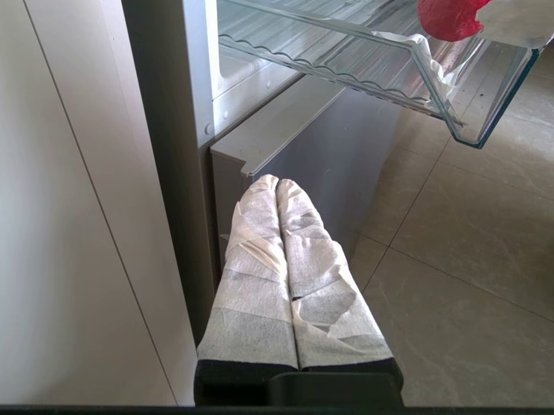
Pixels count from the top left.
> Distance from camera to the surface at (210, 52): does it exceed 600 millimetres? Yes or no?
no
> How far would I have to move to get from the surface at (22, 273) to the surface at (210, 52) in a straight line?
234 millimetres
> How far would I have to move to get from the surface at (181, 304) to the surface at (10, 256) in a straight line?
211 millimetres
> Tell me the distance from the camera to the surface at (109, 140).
260 millimetres
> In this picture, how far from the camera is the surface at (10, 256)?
262 millimetres
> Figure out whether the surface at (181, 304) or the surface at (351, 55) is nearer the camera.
the surface at (351, 55)
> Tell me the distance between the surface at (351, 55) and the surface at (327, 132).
109 millimetres
